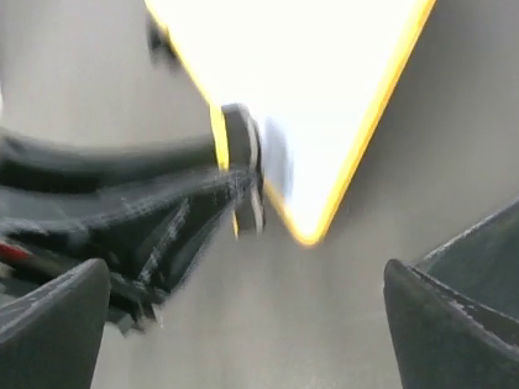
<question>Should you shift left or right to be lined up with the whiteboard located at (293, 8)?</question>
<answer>Right.</answer>
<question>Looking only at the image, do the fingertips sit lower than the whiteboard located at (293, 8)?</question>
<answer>Yes.</answer>
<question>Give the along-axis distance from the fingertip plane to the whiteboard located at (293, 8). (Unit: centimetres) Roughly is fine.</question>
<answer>14 centimetres.</answer>
